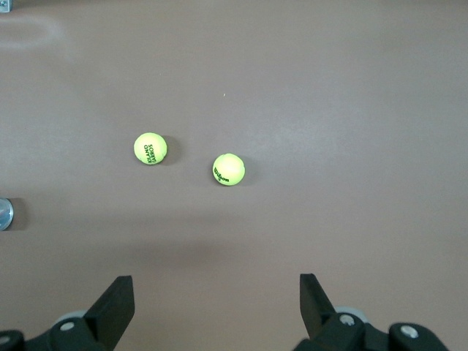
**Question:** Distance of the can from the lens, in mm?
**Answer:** approximately 631 mm

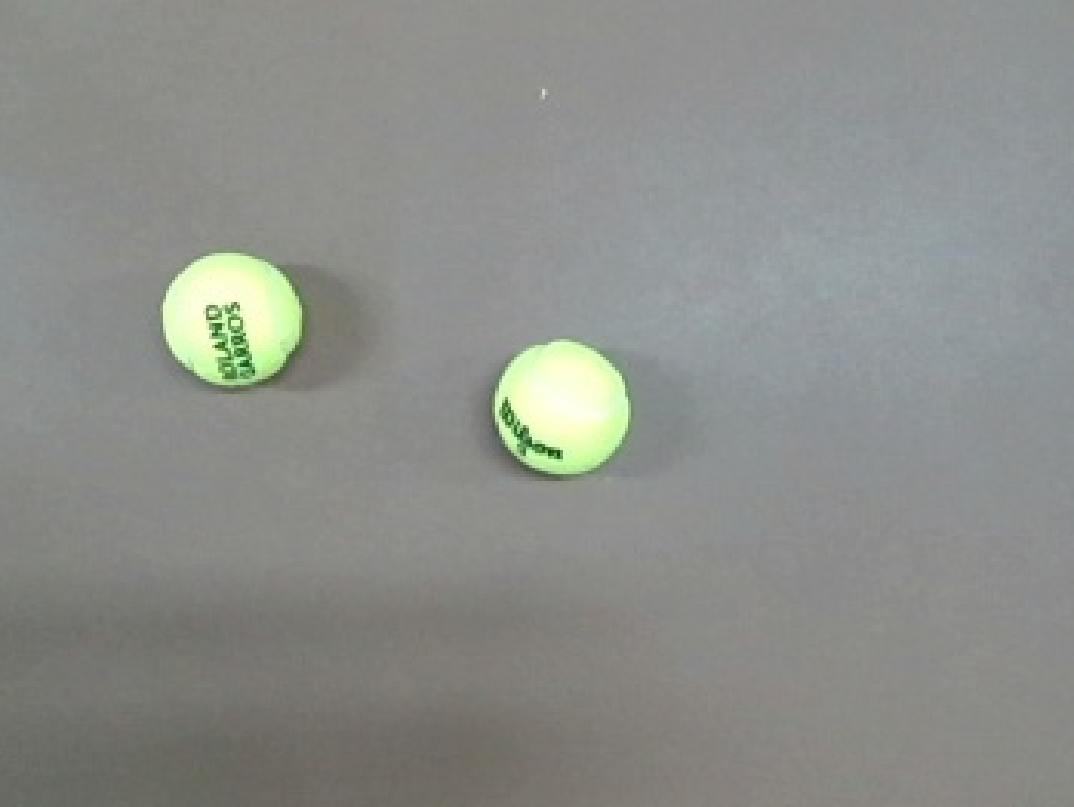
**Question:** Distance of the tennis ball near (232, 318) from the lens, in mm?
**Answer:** approximately 581 mm

